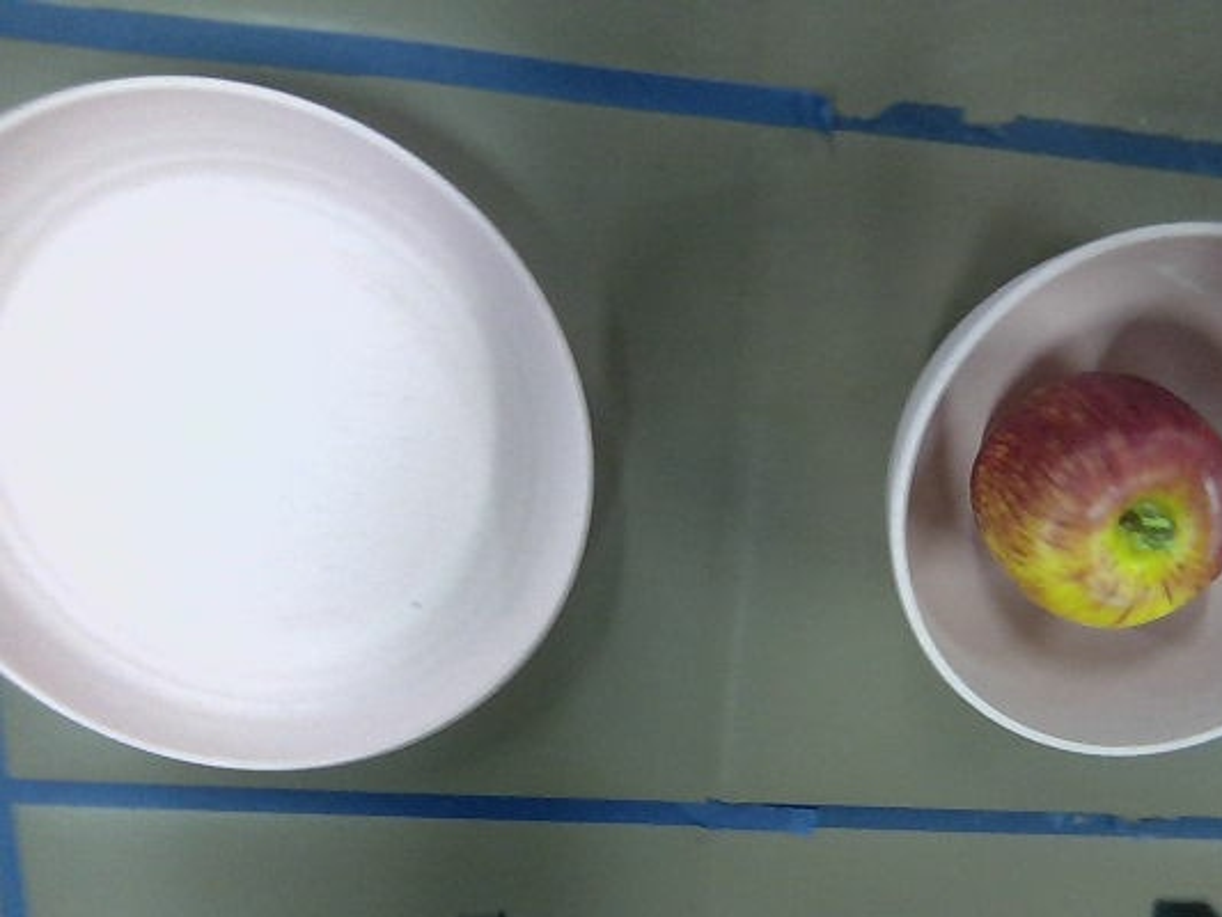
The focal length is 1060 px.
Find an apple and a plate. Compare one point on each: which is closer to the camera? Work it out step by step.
Apple: pixel (1108, 491), depth ≈ 28.1 cm
Plate: pixel (299, 434), depth ≈ 32.0 cm
Compare the depths: 28.1 < 32.0
Closer: apple
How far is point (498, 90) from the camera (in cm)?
29.8
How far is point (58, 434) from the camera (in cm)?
31.2
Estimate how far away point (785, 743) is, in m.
0.378
